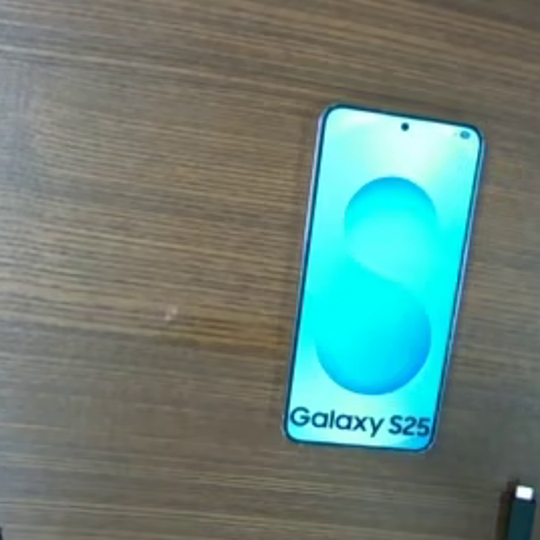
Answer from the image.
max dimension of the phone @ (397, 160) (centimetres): 14.4
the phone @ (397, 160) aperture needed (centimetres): 7.0
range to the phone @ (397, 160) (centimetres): 27.3
